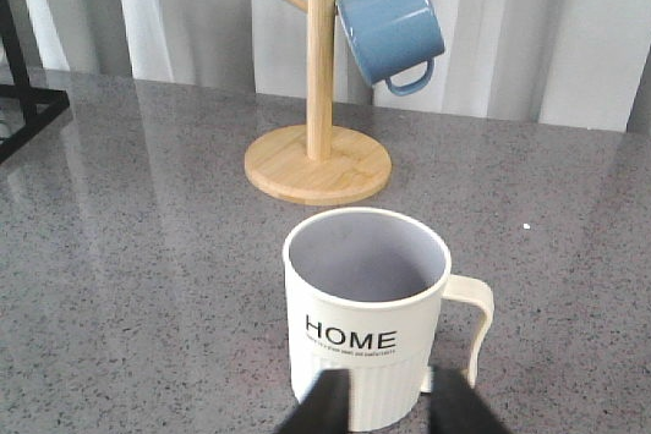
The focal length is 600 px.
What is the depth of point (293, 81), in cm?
67.2
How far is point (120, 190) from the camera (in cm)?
49.7
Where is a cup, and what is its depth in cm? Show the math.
Location: (368, 269)
Edges: (383, 211), (397, 419)
Span in pixels = √((397 − 383)² + (419 − 211)²) = 208 px
True span ≈ 11.4 cm
Depth = focal length × true span ÷ span in pixels = 600 × 11.4 ÷ 208 = 32.9 cm
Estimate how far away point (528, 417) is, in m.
0.348
